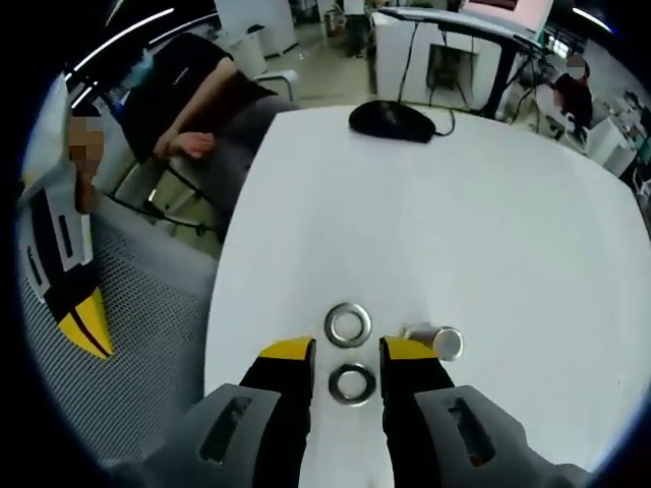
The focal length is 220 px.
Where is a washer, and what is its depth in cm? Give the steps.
Pixel: (342, 309)
Endpoints: (324, 325), (370, 325)
Size in pixels = 370 - 324 = 46 px
Physical size ≈ 3.6 cm
Depth = focal length * physical size / size in pixels = 220 * 3.6 / 46 = 17.2 cm
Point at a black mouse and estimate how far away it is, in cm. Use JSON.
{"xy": [382, 119], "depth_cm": 23.9}
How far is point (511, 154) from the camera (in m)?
0.22
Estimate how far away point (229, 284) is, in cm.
18.7
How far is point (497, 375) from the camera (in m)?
0.12
